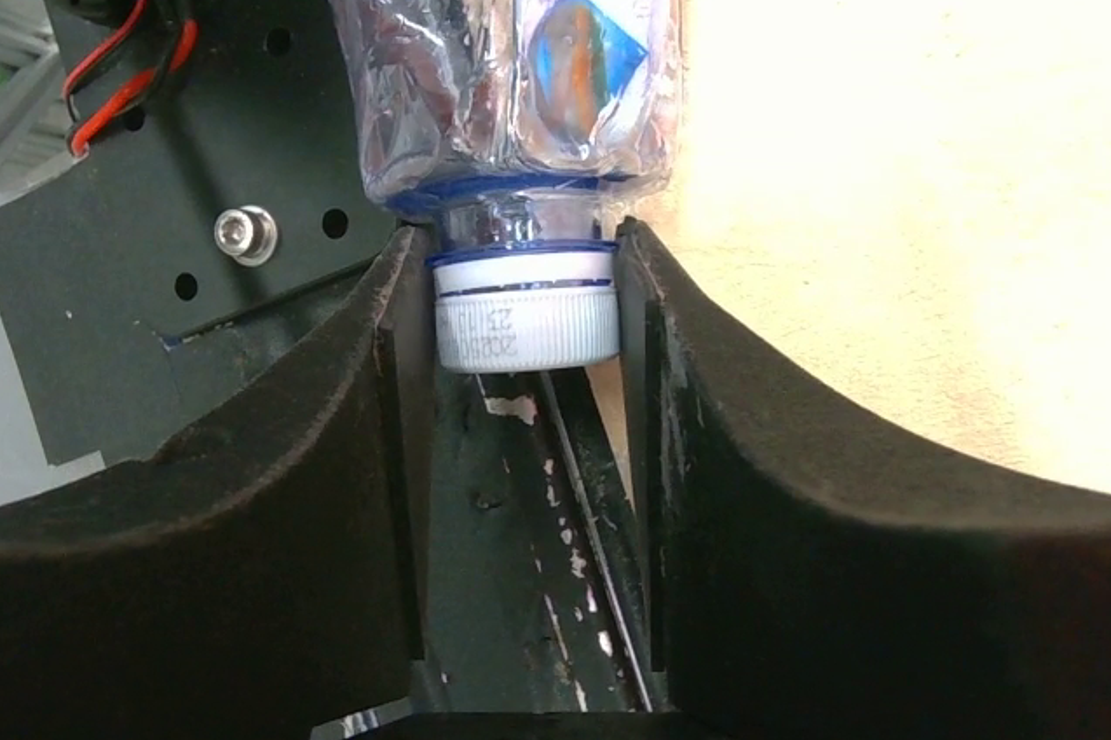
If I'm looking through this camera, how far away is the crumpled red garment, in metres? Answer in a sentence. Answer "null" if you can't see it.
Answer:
null
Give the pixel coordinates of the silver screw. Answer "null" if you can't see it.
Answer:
(239, 234)
